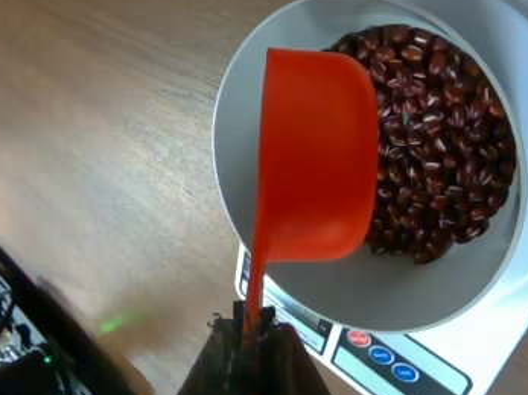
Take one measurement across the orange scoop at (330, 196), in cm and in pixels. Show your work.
Real size ≈ 2.7 cm
Endpoints: (258, 191), (373, 200)
Size in pixels = √((373 - 258)² + (200 - 191)²) = 115 px
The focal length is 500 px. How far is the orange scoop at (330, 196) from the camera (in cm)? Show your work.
Distance from the camera = focal length · real size / size in pixels = 500 · 2.7 / 115 = 11.7 cm
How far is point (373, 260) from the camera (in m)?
0.21
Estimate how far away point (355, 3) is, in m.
0.16
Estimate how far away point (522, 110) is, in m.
0.17
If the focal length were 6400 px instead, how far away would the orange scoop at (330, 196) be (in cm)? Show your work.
Distance from the camera = focal length · real size / size in pixels = 6400 · 2.7 / 115 = 150.3 cm
